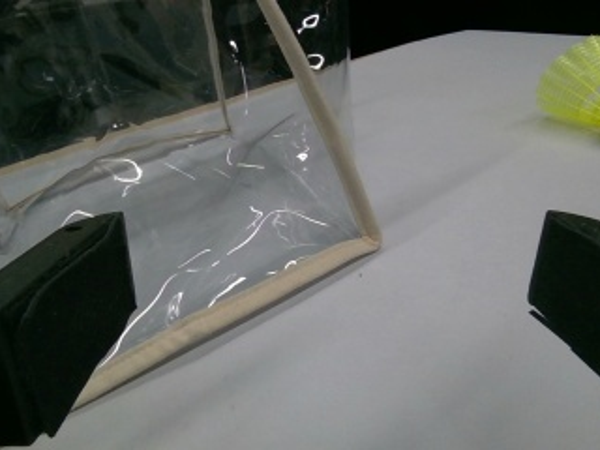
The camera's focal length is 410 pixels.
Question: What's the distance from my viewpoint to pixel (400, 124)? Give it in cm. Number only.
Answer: 35

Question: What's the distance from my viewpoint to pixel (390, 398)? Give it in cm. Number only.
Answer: 14

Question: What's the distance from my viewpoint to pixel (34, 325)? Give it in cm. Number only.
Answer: 6

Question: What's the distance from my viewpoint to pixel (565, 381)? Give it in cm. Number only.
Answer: 14

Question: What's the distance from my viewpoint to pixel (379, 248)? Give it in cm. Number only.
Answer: 21

